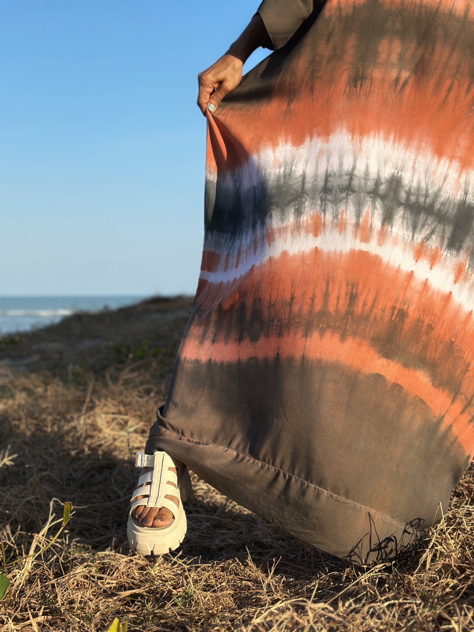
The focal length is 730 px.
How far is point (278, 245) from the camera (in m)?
1.404
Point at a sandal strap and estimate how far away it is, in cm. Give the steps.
Position in the image: (156, 481)
Edge pixels: (154, 453), (158, 507)
Apparent size = sqrt((158 - 154)^2 + (507 - 453)^2) = 54 px
True size ≈ 10.2 cm
Depth = focal length * true size / apparent size = 730 * 10.2 / 54 = 137.9 cm
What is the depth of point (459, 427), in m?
1.334
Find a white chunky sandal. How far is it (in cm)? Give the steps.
Position in the image: (157, 499)
Edge pixels: (154, 554), (165, 452)
Apparent size = sqrt((165 - 154)^2 + (554 - 452)^2) = 103 px
True size ≈ 19.3 cm
Depth = focal length * true size / apparent size = 730 * 19.3 / 103 = 136.8 cm
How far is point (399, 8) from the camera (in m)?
1.393
